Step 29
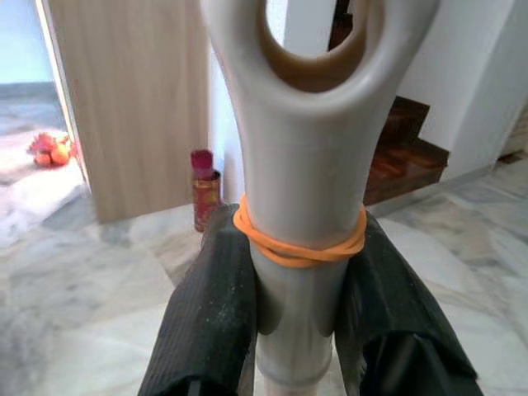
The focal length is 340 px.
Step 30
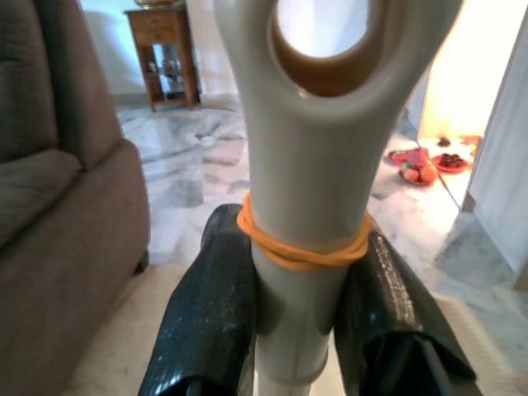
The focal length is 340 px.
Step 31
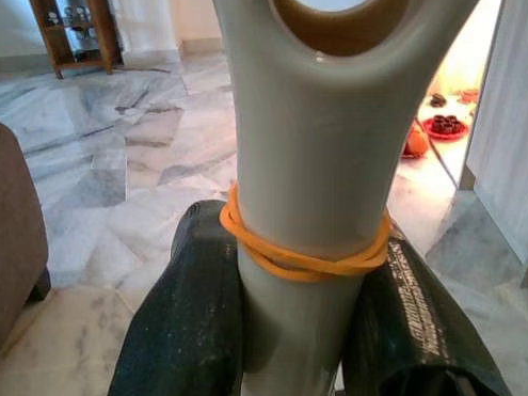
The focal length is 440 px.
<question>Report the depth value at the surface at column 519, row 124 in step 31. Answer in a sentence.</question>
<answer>The depth is 96.6 cm.</answer>
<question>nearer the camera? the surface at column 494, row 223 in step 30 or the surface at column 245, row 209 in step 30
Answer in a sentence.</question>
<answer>The surface at column 245, row 209 in step 30 is nearer the lens.</answer>
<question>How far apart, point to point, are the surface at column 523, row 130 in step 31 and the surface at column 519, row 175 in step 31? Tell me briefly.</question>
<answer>Just about 10.2 cm.</answer>
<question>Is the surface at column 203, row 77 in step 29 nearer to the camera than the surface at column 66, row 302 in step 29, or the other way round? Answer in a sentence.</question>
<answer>The closer one is the surface at column 66, row 302 in step 29.</answer>
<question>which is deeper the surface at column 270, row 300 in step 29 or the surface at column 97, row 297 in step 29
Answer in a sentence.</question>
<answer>The surface at column 97, row 297 in step 29 is more distant.</answer>
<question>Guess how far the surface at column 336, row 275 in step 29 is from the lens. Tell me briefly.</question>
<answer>About 6.5 cm.</answer>
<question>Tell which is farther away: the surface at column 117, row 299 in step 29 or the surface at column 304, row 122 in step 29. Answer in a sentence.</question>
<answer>My answer is the surface at column 117, row 299 in step 29.</answer>
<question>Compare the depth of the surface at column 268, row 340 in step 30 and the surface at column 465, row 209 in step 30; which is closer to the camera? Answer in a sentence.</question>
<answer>The surface at column 268, row 340 in step 30 is closer to the camera.</answer>
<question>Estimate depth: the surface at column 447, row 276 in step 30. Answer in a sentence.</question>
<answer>It's roughly 102.9 cm from the lens.</answer>
